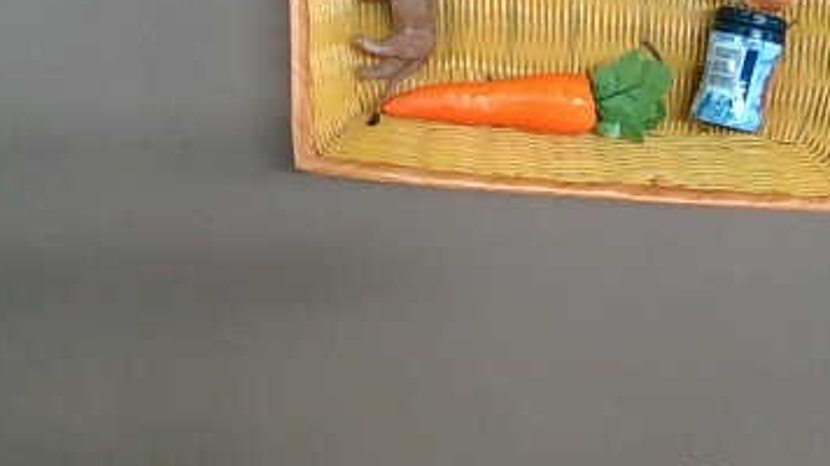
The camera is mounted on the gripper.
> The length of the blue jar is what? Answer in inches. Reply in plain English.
The actual length of the blue jar is close to 3 inches.
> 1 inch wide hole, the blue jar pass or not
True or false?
false
